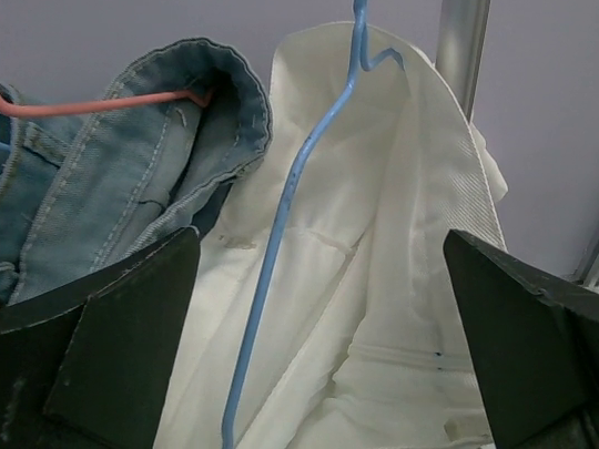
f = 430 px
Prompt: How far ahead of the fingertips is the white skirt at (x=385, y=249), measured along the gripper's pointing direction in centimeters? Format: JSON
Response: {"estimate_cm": 2.4}

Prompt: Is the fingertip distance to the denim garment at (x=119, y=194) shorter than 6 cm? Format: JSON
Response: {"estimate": false}

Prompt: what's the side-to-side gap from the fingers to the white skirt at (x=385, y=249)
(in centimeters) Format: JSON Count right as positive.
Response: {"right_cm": 2.6}

